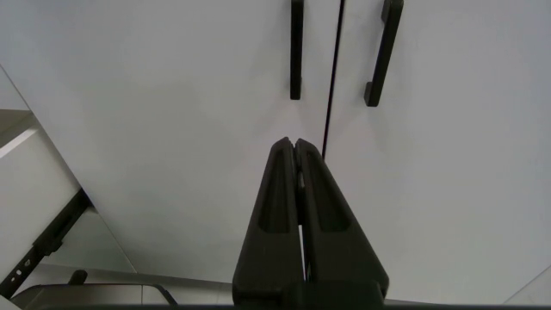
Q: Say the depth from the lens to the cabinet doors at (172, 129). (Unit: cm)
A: 35.9 cm.
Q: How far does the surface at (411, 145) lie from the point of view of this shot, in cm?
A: 34.4 cm.
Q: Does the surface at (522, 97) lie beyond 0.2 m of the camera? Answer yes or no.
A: Yes.
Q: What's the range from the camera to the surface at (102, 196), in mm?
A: 464 mm.
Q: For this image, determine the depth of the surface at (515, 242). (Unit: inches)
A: 17.4 in.
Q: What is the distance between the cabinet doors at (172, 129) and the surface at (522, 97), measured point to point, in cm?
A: 40.2 cm.
